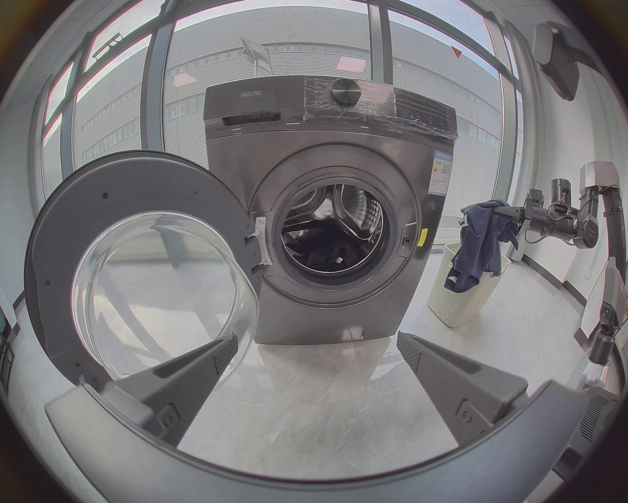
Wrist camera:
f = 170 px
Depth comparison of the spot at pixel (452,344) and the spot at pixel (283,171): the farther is the spot at pixel (452,344).
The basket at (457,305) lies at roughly 0.60 m from the camera.
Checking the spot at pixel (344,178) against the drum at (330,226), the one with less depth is the spot at pixel (344,178).
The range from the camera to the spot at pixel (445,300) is 0.67 m.
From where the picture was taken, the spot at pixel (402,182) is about 0.36 m away.
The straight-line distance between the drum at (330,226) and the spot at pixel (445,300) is 0.66 m.
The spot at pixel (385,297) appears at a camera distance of 0.52 m.
